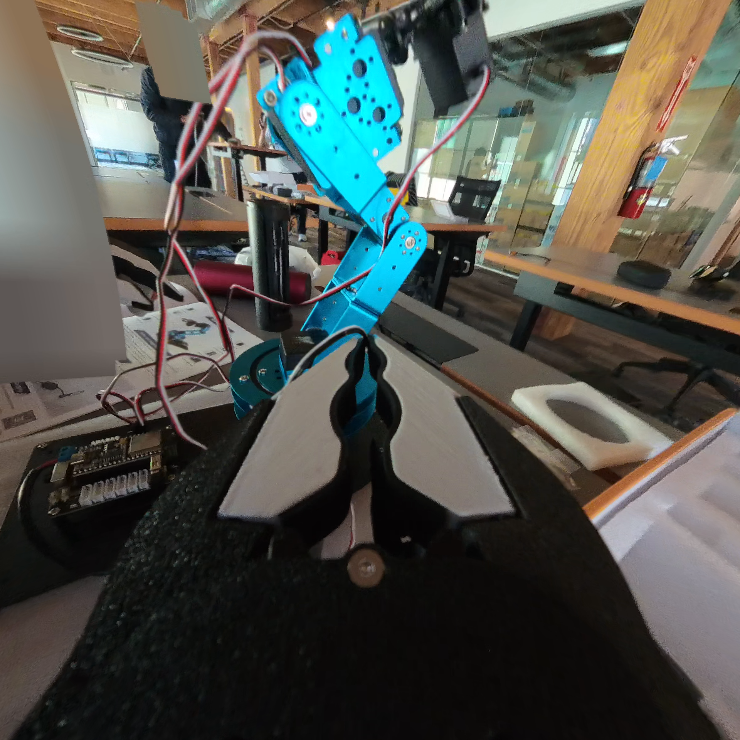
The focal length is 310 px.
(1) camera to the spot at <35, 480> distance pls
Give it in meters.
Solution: ~0.207m
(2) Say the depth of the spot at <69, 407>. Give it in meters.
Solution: ~0.304m
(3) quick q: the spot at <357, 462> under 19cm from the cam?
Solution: Nope
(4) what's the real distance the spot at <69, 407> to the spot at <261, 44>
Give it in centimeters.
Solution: ~34.8cm
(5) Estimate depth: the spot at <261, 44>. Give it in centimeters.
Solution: ~13.6cm
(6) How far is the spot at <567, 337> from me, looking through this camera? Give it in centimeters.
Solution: ~246.6cm
